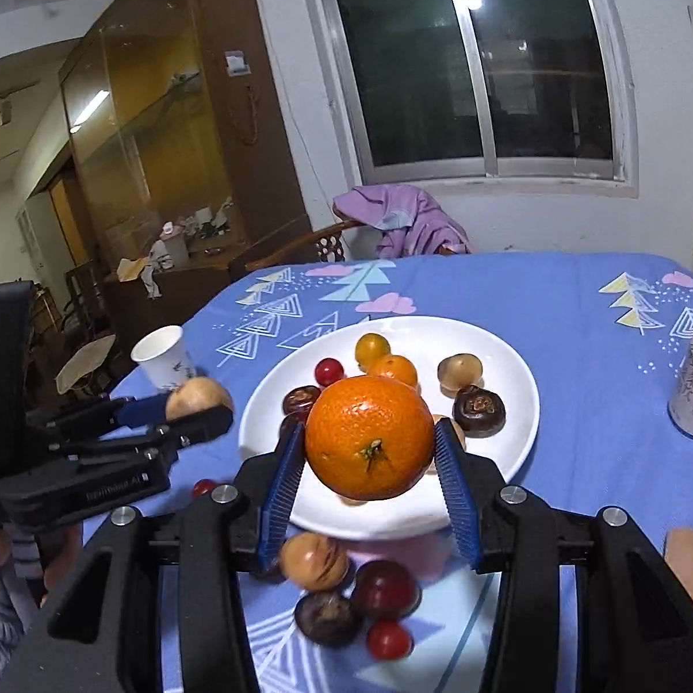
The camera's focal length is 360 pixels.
[request] With y measured upward from the image's bottom edge, is the y of the small red tomato near (x=389, y=639) greater than the y of the orange near (x=370, y=427)?
[reply] no
[request] Taking image rows numbered from the top, is the row of the small red tomato near (x=389, y=639) minus the row of the orange near (x=370, y=427) negative or positive?
[reply] positive
